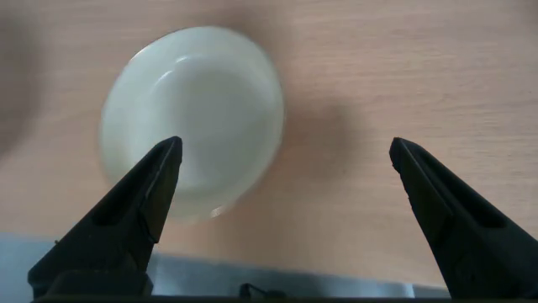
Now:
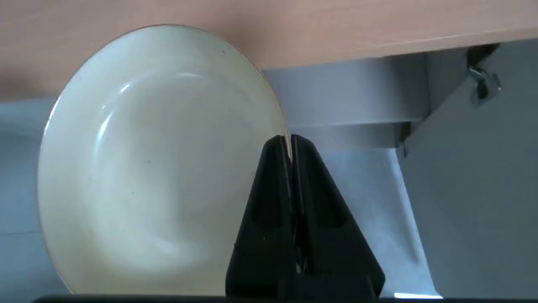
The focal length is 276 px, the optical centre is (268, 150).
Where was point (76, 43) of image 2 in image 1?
[44, 196]
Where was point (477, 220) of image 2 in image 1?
out of view
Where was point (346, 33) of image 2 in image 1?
[393, 271]
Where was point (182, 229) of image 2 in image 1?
out of view
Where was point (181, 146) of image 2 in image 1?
out of view
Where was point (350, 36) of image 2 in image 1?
[397, 277]
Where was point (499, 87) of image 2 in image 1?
out of view
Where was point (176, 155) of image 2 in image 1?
out of view
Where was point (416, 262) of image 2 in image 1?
out of view
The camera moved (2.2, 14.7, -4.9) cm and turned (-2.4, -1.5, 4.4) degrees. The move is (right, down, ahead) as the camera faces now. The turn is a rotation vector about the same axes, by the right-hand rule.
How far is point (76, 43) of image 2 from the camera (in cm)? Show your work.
Match in image 1: (44, 196)
Lens distortion: small
Without the rotation = (44, 196) rotated by (2.4, 1.5, -4.4) degrees = (61, 200)
Parallax in y = 200 - 43 = 157 px
Pixels from centre = 200 - 150 = 50 px
Depth = (focal length * move down - pixels from centre * move ahead) / parallax = (276 * 14.7 - 50 * (-4.9)) / 157 = (4057.2 - (-245)) / 157 = 4302.2 / 157 = 27.4 cm
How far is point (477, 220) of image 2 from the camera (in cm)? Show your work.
Match in image 1: out of view, so can't triangulate
Depth by eye ≈ 39.3 cm
